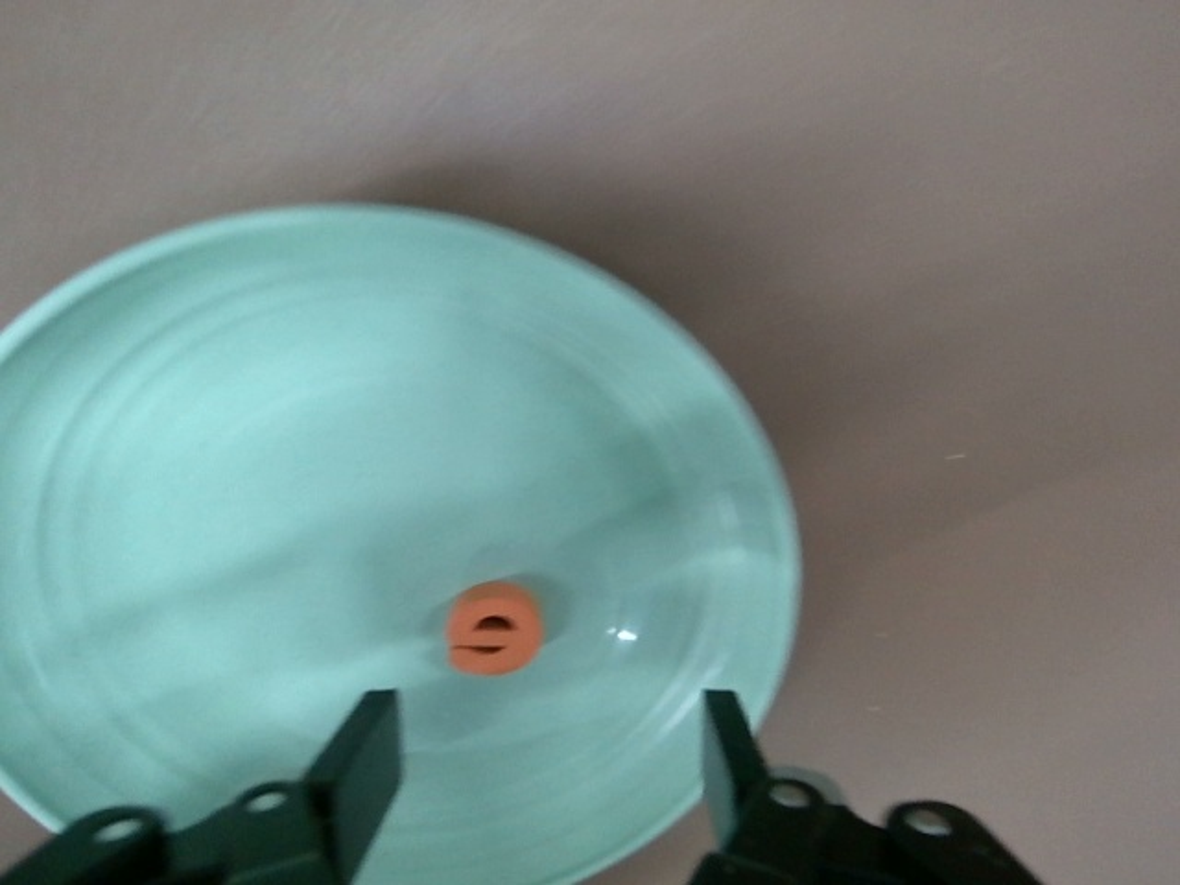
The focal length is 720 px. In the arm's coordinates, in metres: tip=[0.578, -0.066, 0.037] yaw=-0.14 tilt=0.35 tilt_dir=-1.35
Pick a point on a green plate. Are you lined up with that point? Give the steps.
Green plate: at (288, 424)
Where the gripper would land: (542, 638)
Error right in the image ≈ -0.056 m
Error up in the image ≈ 0.063 m
Image right, in the arm's axes = (cos(yaw), sin(yaw)) = (cos(-0.14), sin(-0.14)) = (0.990, -0.140)
Image up, in the arm's axes = (-sin(yaw), cos(yaw)) = (0.140, 0.990)
Move = error right × image right + error up × image up = -0.056 × (0.990, -0.140) + 0.063 × (0.140, 0.990) = (-0.047, 0.070) m
Goal = tip + move = (0.578, -0.066) + (-0.047, 0.070) = (0.531, 0.004) m
Distance to move = √((-0.047)² + 0.070²) = 0.084 m
Lined up (within 0.02 m)? 0.084 ≥ 0.02, so no
